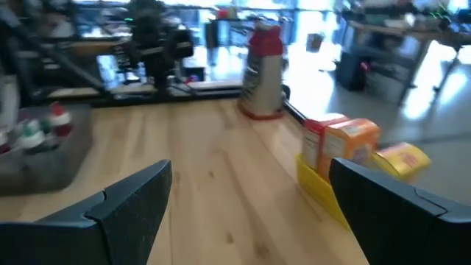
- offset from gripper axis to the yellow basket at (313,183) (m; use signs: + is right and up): 0.12, -0.17
